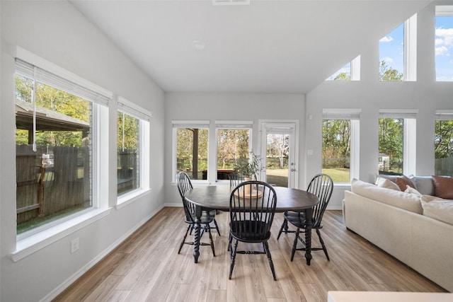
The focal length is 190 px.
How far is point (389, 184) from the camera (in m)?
2.789
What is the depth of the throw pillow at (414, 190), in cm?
251.4
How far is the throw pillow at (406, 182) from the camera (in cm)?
355.1
